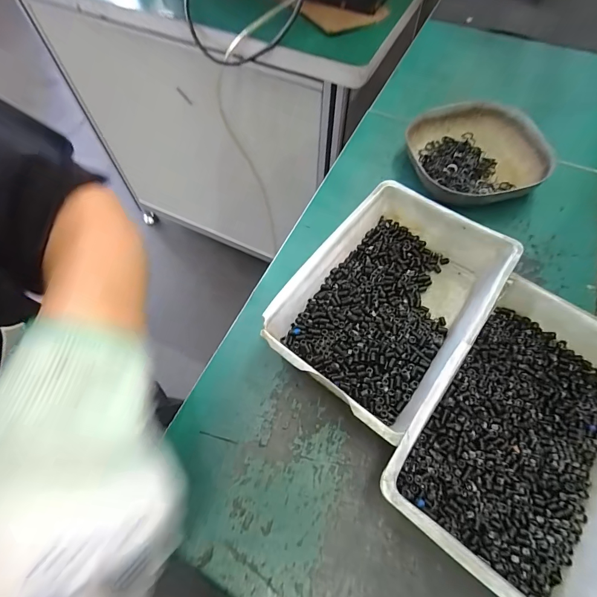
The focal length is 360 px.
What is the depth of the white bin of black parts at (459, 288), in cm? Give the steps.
Opposite edges: (489, 228), (354, 416)
Real span ≈ 20.3 cm
Span in pixels = √((489 − 354)² + (416 − 228)²) = 231 px
Distance from the camera = focal length × real span / span in pixels = 360 × 20.3 / 231 = 31.6 cm
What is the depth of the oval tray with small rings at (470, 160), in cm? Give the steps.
Opposite edges: (408, 155), (554, 156)
Real span ≈ 16.8 cm
Span in pixels = √((554 − 408)² + (156 − 155)²) = 146 px
Distance from the camera = focal length × real span / span in pixels = 360 × 16.8 / 146 = 41.4 cm
